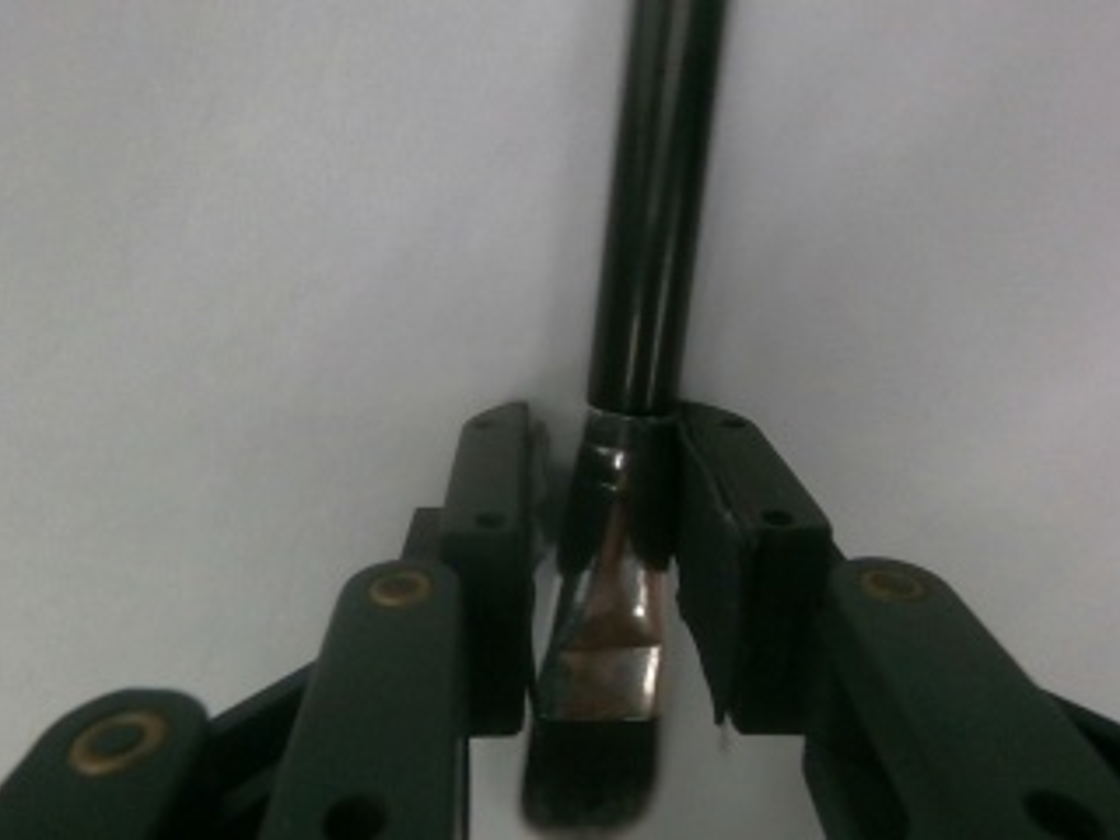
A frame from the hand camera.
| the silver ferrule located at (600, 663) measured width (mm) | 12 |
| the silver ferrule located at (600, 663) max extent (mm) | 36 |
| distance camera to the silver ferrule located at (600, 663) (mm) | 89 |
